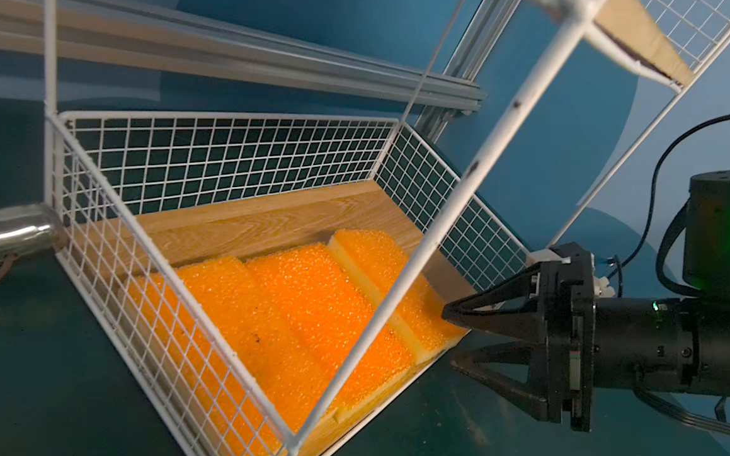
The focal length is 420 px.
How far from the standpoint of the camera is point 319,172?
41.7cm

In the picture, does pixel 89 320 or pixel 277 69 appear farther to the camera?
pixel 277 69

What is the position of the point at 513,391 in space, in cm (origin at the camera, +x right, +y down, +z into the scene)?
(9.7, 9.9, 25.6)

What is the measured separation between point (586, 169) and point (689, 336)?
1.290ft

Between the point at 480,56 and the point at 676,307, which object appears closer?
the point at 676,307

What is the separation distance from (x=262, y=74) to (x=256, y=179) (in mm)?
83

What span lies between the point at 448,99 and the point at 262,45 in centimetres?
28.1

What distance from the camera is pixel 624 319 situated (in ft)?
0.717

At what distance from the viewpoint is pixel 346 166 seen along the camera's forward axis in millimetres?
442

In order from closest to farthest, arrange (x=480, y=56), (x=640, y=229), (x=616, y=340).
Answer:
(x=616, y=340) < (x=640, y=229) < (x=480, y=56)

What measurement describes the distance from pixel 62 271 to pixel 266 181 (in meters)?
0.160

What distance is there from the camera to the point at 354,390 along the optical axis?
0.793 ft

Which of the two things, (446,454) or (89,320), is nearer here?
(89,320)

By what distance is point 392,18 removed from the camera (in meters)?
0.521

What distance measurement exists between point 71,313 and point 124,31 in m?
0.172

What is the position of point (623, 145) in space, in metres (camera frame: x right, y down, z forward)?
(0.339, -0.099, 0.522)

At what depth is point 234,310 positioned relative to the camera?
9.73 inches

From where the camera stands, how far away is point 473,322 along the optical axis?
0.853ft

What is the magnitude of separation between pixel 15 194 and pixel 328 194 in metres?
0.210

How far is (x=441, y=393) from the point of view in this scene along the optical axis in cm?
31.2

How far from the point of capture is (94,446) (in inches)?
8.07

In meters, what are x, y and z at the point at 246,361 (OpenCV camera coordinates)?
(-0.060, 0.067, 0.227)

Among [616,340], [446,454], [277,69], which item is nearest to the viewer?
[616,340]
